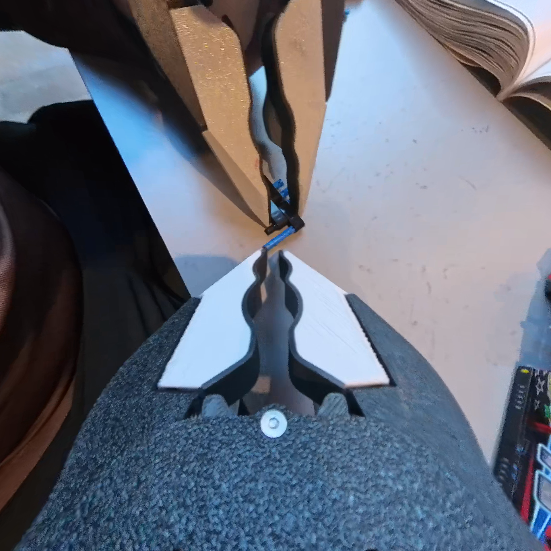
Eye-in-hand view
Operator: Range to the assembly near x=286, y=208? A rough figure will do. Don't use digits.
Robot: one hundred fifty-seven millimetres
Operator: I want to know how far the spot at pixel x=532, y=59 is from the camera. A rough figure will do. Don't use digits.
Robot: one hundred ninety-one millimetres
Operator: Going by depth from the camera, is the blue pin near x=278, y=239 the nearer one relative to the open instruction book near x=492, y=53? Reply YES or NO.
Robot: YES
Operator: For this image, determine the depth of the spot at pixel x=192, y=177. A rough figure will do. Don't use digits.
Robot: one hundred sixty-two millimetres
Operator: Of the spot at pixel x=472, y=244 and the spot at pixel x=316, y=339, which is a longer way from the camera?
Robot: the spot at pixel x=472, y=244
